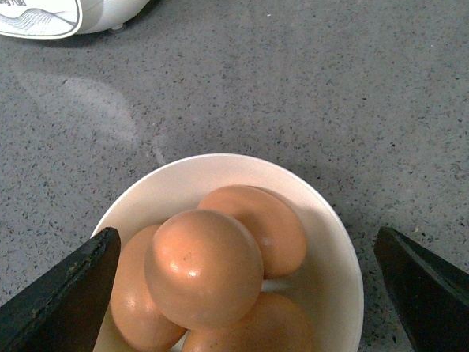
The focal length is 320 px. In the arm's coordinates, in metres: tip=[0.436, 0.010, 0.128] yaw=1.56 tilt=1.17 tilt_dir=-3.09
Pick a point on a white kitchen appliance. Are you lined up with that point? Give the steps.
White kitchen appliance: pixel (50, 5)
Spot straight below the gripper: (241, 236)
Gap right in the image ≈ -0.144 m
Gap up in the image ≈ 0.208 m
Image right, in the arm's axes = (cos(yaw), sin(yaw)) = (cos(1.56), sin(1.56)) = (0.011, 1.000)
Image up, in the arm's axes = (-sin(yaw), cos(yaw)) = (-1.000, 0.011)
Move = gap right * image right + gap up * image up = -0.144 * (0.011, 1.000) + 0.208 * (-1.000, 0.011) = (-0.210, -0.142) m
Target = tip + move = (0.436, 0.010) + (-0.210, -0.142) = (0.226, -0.132) m
Distance to move = sqrt((-0.210)^2 + (-0.142)^2) = 0.254 m
Lined up (within 0.02 m)? 0.254 >= 0.02, so no
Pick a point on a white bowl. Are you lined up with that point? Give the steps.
White bowl: pixel (341, 296)
Spot straight below the gripper: (241, 236)
Gap right in the image ≈ 0.036 m
Gap up in the image ≈ -0.009 m
Image right, in the arm's axes = (cos(yaw), sin(yaw)) = (cos(1.56), sin(1.56)) = (0.011, 1.000)
Image up, in the arm's axes = (-sin(yaw), cos(yaw)) = (-1.000, 0.011)
Move = gap right * image right + gap up * image up = 0.036 * (0.011, 1.000) + (-0.009) * (-1.000, 0.011) = (0.009, 0.036) m
Target = tip + move = (0.436, 0.010) + (0.009, 0.036) = (0.445, 0.046) m
Distance to move = sqrt(0.009^2 + 0.036^2) = 0.037 m
Lined up (within 0.02 m)? 0.037 >= 0.02, so no
